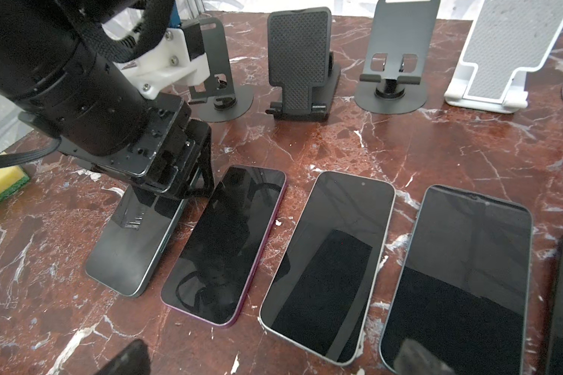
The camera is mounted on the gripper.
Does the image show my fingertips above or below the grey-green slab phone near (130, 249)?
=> Below.
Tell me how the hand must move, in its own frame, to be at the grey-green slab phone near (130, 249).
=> Left by 12.7 cm, down by 5.1 cm, forward by 13.4 cm.
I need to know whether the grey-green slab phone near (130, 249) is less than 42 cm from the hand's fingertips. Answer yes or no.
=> Yes.
